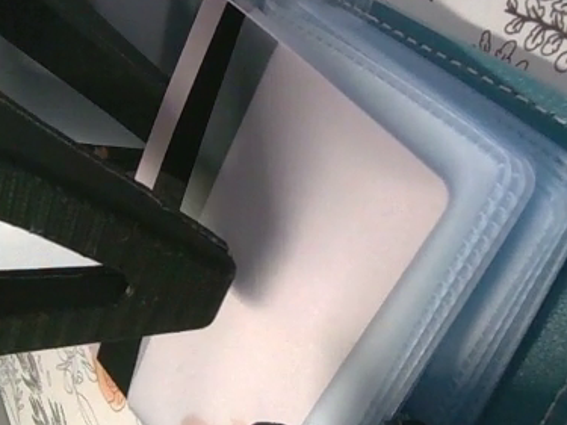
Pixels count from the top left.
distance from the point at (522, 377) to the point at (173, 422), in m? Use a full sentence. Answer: The 3D distance between the point at (522, 377) and the point at (173, 422) comes to 0.076m.
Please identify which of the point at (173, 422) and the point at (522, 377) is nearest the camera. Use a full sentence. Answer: For the point at (173, 422) versus the point at (522, 377), closer to the camera is the point at (522, 377).
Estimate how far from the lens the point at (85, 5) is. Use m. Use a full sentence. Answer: From where the picture was taken, the point at (85, 5) is about 0.115m away.
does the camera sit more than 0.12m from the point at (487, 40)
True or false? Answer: False
